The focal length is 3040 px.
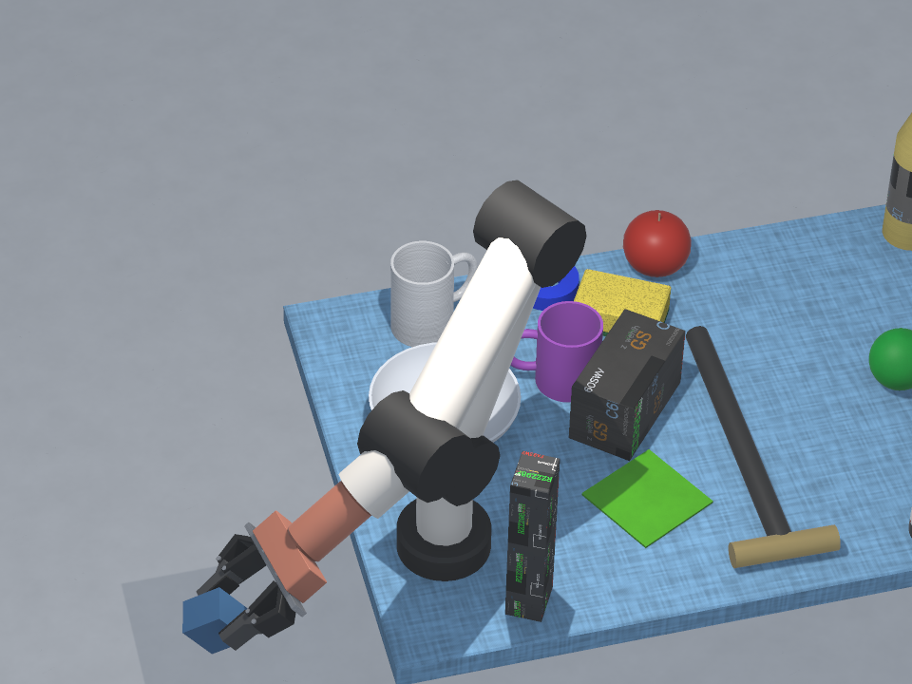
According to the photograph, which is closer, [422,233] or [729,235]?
[729,235]

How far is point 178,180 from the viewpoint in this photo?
483.4 centimetres

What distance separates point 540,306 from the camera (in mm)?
3320

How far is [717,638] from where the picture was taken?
13.725 ft

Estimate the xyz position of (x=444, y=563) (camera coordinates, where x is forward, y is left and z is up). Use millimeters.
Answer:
(3024, 12, -221)

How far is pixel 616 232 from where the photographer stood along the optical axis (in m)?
4.76

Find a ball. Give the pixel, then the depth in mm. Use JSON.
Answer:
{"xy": [892, 359], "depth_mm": 3202}

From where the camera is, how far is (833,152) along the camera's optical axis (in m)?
4.90

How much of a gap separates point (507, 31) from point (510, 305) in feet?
7.64

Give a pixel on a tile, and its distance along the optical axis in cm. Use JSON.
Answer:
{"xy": [647, 498], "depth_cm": 312.7}

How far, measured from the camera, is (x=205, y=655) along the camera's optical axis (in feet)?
13.61

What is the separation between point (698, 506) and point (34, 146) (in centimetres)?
205.2

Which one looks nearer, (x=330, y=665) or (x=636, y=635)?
(x=636, y=635)

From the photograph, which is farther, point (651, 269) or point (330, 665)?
point (330, 665)

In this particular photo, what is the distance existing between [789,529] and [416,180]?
1863 millimetres

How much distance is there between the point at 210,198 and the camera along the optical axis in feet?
15.76

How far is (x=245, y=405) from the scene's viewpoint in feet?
14.71

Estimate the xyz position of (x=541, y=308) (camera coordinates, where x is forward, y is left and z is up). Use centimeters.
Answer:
(332.2, -9.4, 3.7)

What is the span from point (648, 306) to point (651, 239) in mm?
82
